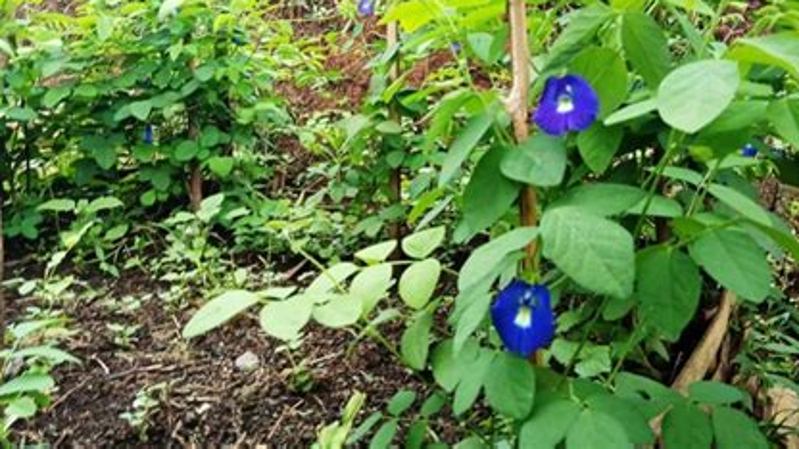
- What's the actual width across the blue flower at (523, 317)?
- 3.6 cm
